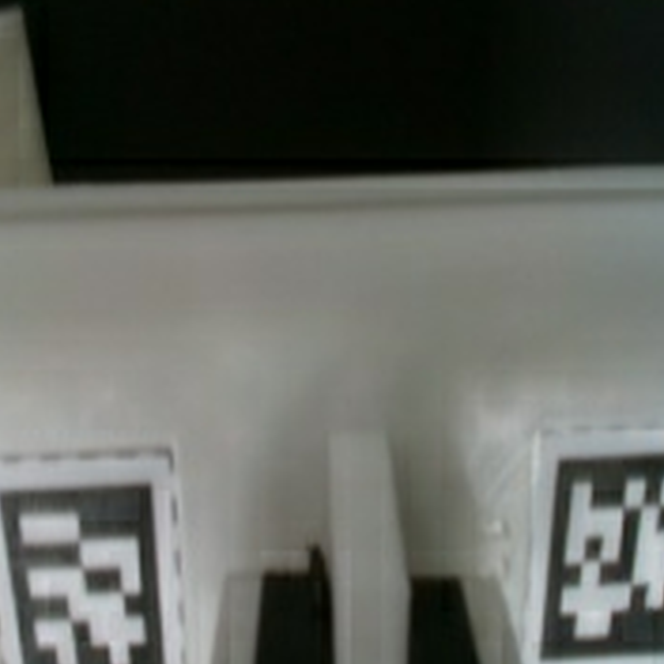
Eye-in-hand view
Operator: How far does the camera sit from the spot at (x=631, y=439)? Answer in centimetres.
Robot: The spot at (x=631, y=439) sits about 8.1 centimetres away.
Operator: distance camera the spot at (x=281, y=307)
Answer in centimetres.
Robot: 7.6 centimetres, roughly.
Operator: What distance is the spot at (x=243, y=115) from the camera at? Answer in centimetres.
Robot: 13.3 centimetres, roughly.
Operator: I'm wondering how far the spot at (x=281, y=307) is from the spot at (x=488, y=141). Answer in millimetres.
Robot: It comes to 80 millimetres.
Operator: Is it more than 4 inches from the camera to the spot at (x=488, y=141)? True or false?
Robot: True
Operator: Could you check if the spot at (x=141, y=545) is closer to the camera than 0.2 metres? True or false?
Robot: True
